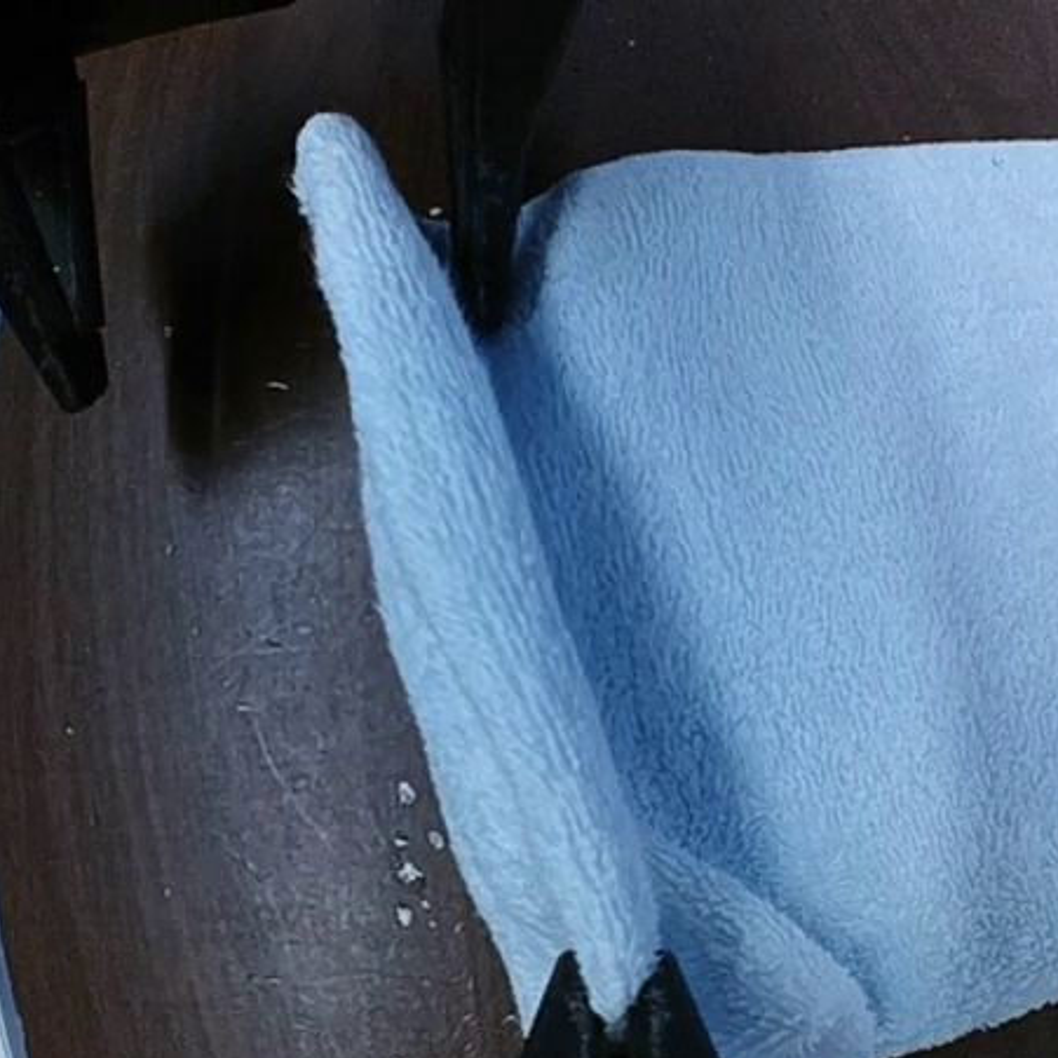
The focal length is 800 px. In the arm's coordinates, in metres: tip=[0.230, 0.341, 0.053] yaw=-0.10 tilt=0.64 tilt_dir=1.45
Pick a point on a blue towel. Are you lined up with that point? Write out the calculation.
Blue towel: at (859, 564)
Going straight down, the gripper lands at: (617, 917)
Gap right in the picture ≈ 0.042 m
Gap up in the picture ≈ 0.061 m
Picture right, in the arm's axes = (cos(yaw), sin(yaw)) = (cos(-0.10), sin(-0.10)) = (0.995, -0.100)
Picture up, in the arm's axes = (-sin(yaw), cos(yaw)) = (0.100, 0.995)
Move = gap right × picture right + gap up × picture up = 0.042 × (0.995, -0.100) + 0.061 × (0.100, 0.995) = (0.048, 0.056) m
Goal = tip + move = (0.230, 0.341) + (0.048, 0.056) = (0.278, 0.397) m
Distance to move = √(0.048² + 0.056²) = 0.074 m
Lined up (within 0.02 m)? 0.074 ≥ 0.02, so no
